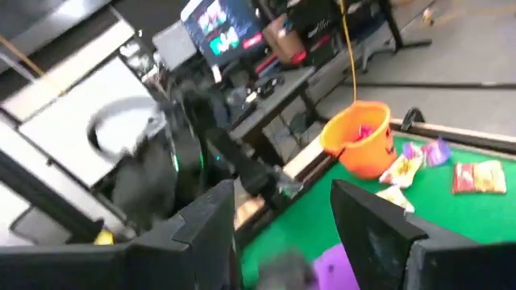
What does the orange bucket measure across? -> 0.176 m
